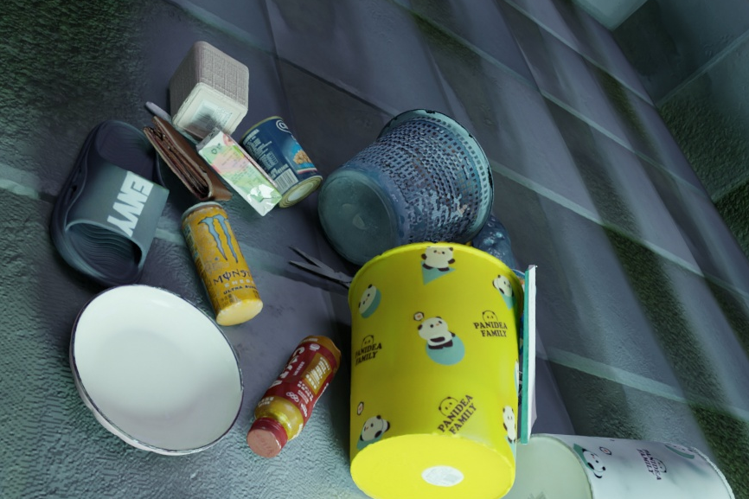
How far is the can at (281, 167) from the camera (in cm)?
113.7
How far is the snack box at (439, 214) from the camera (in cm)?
137.9
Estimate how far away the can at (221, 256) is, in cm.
94.8
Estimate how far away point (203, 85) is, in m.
1.044
